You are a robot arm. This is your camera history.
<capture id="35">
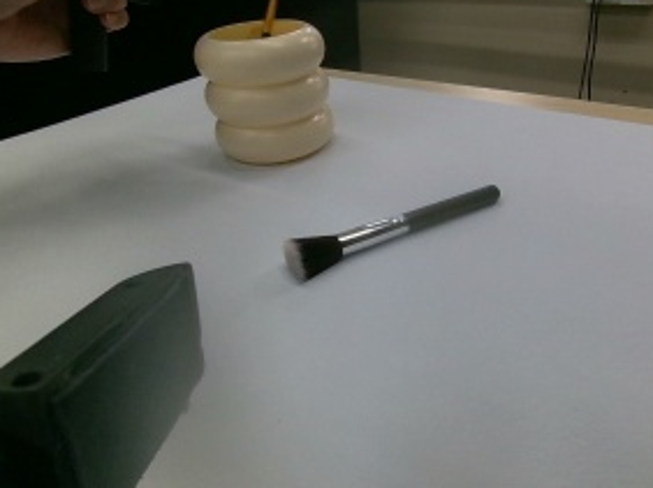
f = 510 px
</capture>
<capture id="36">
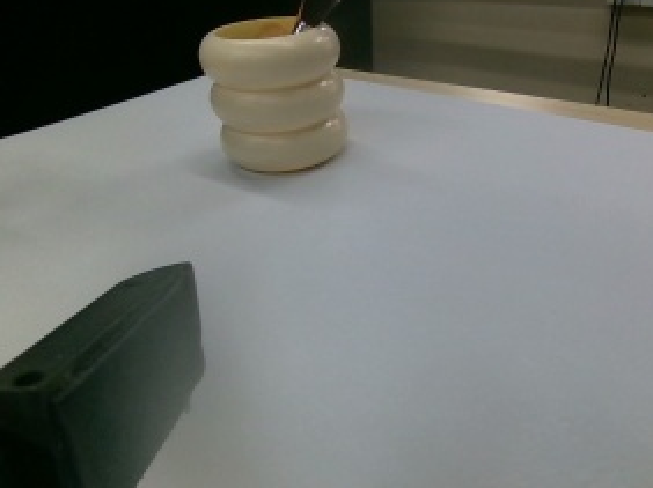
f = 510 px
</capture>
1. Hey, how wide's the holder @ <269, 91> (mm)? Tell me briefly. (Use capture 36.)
I'd estimate 99 millimeters.
